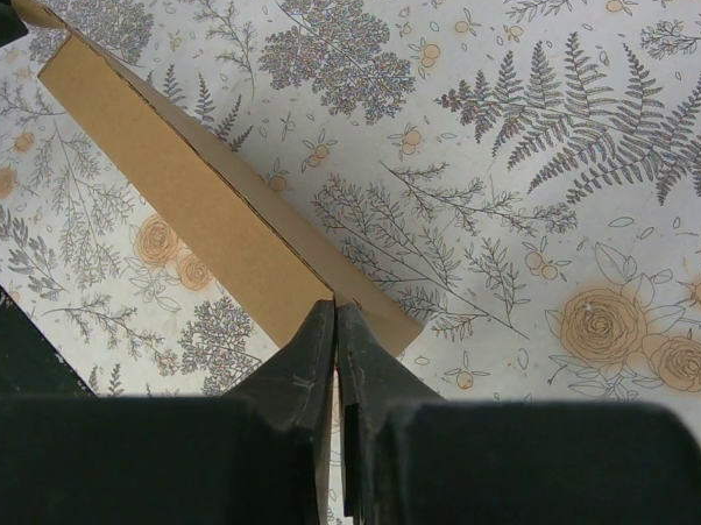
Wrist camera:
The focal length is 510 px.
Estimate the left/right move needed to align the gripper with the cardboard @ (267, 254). left: 0.025 m
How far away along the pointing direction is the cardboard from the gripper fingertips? 0.035 m
